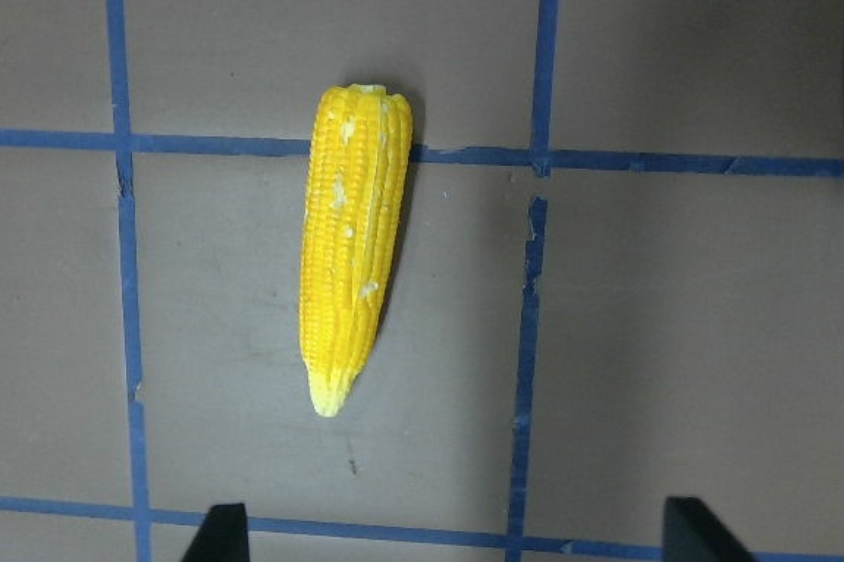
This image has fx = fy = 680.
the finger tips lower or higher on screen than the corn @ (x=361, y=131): Lower
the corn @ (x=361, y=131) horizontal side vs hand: Left
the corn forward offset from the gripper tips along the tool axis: 18.6 cm
